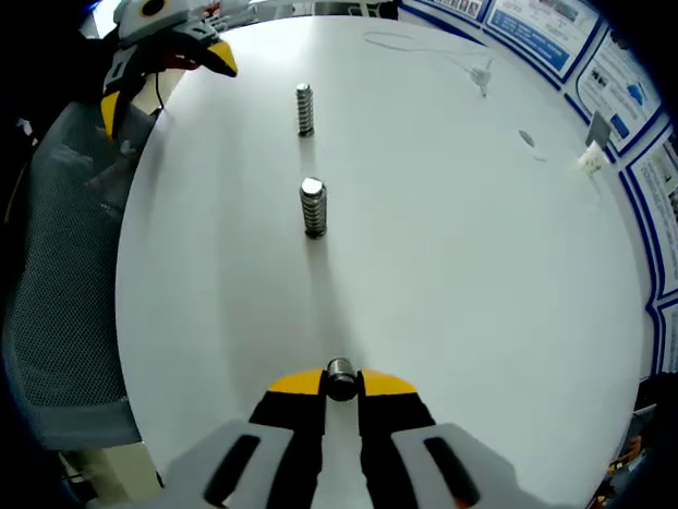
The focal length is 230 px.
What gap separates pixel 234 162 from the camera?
196 mm

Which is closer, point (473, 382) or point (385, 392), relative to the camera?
point (385, 392)

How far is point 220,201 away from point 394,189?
154 millimetres

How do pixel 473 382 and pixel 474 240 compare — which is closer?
pixel 473 382

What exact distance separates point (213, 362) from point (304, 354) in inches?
2.79

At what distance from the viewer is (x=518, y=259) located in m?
0.180

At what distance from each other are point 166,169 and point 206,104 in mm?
124

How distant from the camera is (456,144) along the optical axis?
0.224m

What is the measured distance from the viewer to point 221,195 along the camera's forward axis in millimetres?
183

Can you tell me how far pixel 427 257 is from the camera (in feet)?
0.571

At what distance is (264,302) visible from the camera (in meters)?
0.155

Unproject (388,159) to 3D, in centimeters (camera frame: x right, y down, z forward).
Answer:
(4.7, -9.2, 20.5)

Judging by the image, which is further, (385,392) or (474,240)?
(474,240)

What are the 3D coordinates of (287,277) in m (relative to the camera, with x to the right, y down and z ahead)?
(-0.037, 0.016, 0.162)

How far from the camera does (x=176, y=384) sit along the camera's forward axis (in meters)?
0.127

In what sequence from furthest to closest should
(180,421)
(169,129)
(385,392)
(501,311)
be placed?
(169,129), (501,311), (180,421), (385,392)

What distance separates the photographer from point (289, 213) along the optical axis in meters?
0.180

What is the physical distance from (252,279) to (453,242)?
166mm

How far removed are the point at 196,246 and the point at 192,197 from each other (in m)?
0.054

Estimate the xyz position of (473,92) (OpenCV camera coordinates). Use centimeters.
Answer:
(24.5, -30.3, 28.9)

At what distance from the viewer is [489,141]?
0.237 m

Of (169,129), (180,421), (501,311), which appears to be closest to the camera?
(180,421)

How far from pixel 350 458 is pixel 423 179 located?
0.246 m
